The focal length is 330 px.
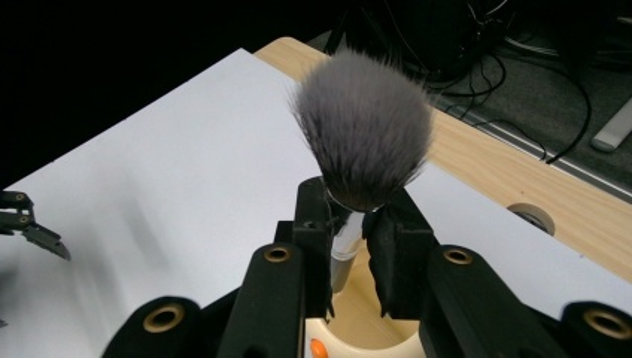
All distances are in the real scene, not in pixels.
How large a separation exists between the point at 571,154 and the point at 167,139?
4.443ft

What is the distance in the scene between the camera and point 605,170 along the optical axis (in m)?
1.12

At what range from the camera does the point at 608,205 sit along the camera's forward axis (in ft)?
1.11

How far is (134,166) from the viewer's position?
47.8cm

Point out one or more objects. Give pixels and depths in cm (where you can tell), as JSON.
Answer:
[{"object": "cream ribbed holder", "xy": [351, 339]}, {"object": "fluffy grey bristles", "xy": [365, 127], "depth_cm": 6.8}, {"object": "bare wooden strip", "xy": [514, 172], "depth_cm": 38.2}]

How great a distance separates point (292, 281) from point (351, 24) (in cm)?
159.9

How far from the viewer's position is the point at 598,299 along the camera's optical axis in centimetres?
27.2

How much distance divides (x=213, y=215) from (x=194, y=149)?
128 millimetres

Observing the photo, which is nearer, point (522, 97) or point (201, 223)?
point (201, 223)

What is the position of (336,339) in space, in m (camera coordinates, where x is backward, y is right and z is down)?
(-0.199, 0.013, 0.099)

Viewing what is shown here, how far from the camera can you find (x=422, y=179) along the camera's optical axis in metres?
0.37

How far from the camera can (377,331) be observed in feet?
0.90

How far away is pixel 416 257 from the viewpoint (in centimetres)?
7.5

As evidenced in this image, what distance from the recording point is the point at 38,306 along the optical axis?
0.37 m

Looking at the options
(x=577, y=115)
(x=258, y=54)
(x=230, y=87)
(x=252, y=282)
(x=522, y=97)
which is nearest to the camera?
(x=252, y=282)

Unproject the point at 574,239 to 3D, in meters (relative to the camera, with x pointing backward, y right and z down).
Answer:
(-0.324, 0.261, 0.061)

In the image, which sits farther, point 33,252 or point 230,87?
point 230,87

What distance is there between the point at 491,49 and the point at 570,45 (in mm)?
315
